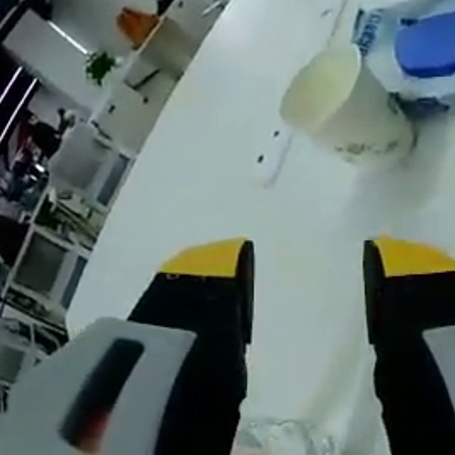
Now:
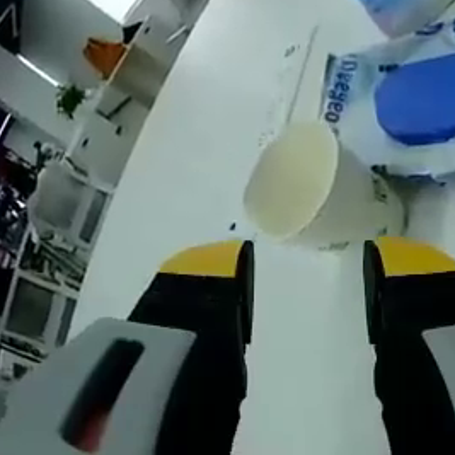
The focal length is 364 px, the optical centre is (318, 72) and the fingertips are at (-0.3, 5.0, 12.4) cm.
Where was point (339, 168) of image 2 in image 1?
[363, 79]
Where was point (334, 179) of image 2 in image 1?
[358, 83]
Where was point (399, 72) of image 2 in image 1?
[418, 24]
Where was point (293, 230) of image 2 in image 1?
[320, 121]
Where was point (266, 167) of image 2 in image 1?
[302, 81]
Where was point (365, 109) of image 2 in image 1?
[386, 53]
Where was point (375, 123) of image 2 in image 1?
[394, 62]
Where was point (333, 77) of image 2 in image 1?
[361, 28]
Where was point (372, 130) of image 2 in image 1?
[391, 66]
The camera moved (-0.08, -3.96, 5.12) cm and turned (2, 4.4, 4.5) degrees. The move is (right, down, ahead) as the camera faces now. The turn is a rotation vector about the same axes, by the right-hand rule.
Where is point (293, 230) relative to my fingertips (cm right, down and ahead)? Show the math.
In image 1: (320, 121)
Lens distortion: too large to triangulate
Depth by eye ≈ 16.9 cm
Right of the camera ≈ -1.2 cm
Down from the camera ≈ 7.9 cm
From the fingertips = (right, down, depth) - fingertips = (-1.2, 7.9, 16.9) - (-0.3, 5.0, 12.4) = (-0.9, 2.9, 4.5) cm
Between the fingers? no
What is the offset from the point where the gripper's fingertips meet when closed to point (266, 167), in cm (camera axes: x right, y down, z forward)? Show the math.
In image 1: (302, 81)
Lens distortion: small
Without the rotation = (302, 81) rotated by (-2, -4.4, -4.5) degrees = (275, 96)
Disparity in y = 96 - 167 = -71 px
Pixels from centre = 96 - 72 = 24 px
Depth = (focal length × move down - pixels from centre × move ahead) / disparity = (364 × (-3.96) - 24 × 5.12) / (-71) = (-1441.44 - 122.88) / (-71) = -1564.32 / (-71) = 22.0 cm
Right of the camera ≈ -3.2 cm
Down from the camera ≈ 6.0 cm
From the fingertips = (right, down, depth) - fingertips = (-3.2, 6.0, 22.0) - (-0.3, 5.0, 12.4) = (-2.9, 1.0, 9.6) cm
Between the fingers? no
